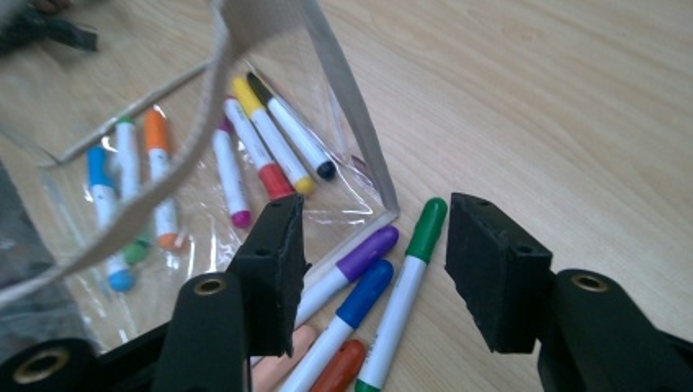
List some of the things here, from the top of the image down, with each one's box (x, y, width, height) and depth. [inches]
1. clear plastic pouch: [0, 0, 397, 351], 14.1 in
2. black marker: [247, 72, 90, 108], 11.0 in
3. yellow marker: [232, 77, 83, 119], 10.8 in
4. red marker: [224, 96, 70, 105], 10.4 in
5. orange marker: [144, 106, 37, 146], 11.9 in
6. magenta marker: [212, 118, 40, 111], 10.9 in
7. green marker: [116, 118, 34, 147], 11.6 in
8. blue marker: [87, 145, 47, 147], 11.2 in
9. green marker: [355, 198, 93, 194], 8.0 in
10. purple marker: [294, 225, 105, 102], 9.3 in
11. blue marker: [279, 260, 115, 132], 9.0 in
12. orange marker: [252, 325, 65, 67], 8.3 in
13. orange marker: [311, 340, 55, 52], 8.2 in

